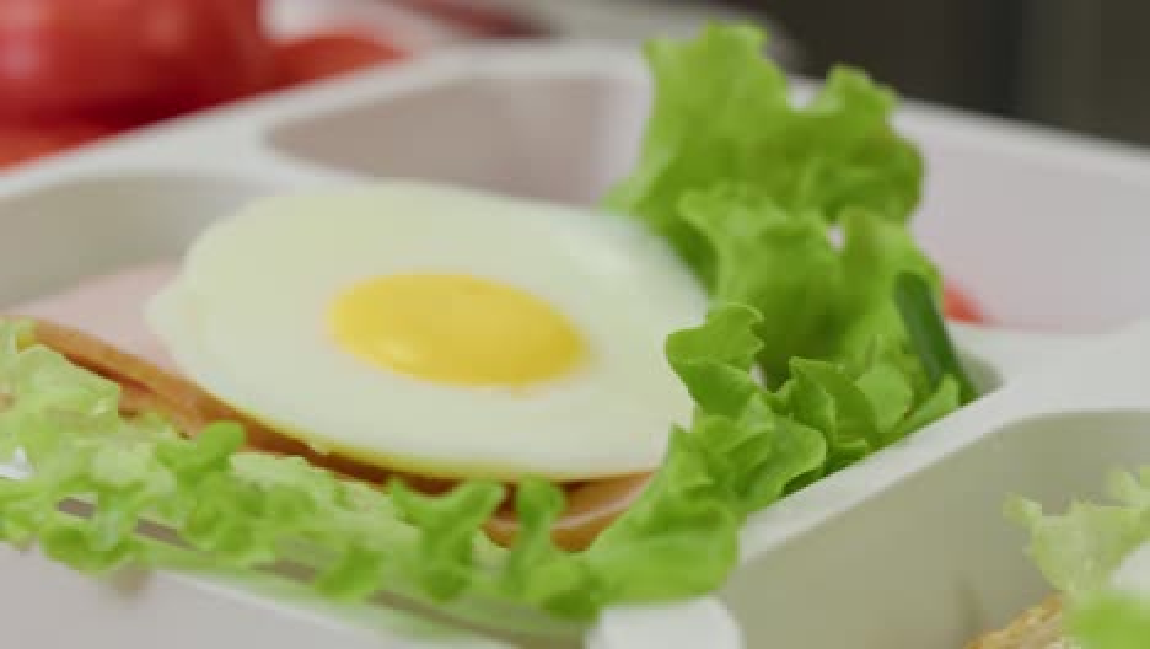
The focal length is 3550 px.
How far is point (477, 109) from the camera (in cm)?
76.9
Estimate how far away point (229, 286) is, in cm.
59.2
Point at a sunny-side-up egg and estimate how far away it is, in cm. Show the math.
Location: (438, 330)
Edge pixels: (153, 301), (664, 360)
Apparent span = sqrt((664 - 153)^2 + (360 - 301)^2) = 514 px
Physical span: about 8.5 cm
Distance = focal length * physical span / apparent span = 3550 * 8.5 / 514 = 58.7 cm
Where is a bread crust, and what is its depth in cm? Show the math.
Location: (261, 438)
Edge pixels: (1, 315), (605, 527)
Apparent span = sqrt((605 - 1)^2 + (527 - 315)^2) = 640 px
Physical span: about 10.0 cm
Distance = focal length * physical span / apparent span = 3550 * 10.0 / 640 = 55.5 cm
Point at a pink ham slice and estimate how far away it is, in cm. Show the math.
Location: (111, 310)
Edge pixels: (3, 310), (141, 315)
Apparent span = sqrt((141 - 3)^2 + (315 - 310)^2) = 138 px
Physical span: about 2.4 cm
Distance = focal length * physical span / apparent span = 3550 * 2.4 / 138 = 61.7 cm
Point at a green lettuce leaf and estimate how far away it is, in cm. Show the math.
Location: (762, 141)
Edge pixels: (647, 131), (920, 158)
Apparent span = sqrt((920 - 647)^2 + (158 - 131)^2) = 274 px
Physical span: about 4.9 cm
Distance = focal length * physical span / apparent span = 3550 * 4.9 / 274 = 63.5 cm
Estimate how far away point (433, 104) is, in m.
0.758
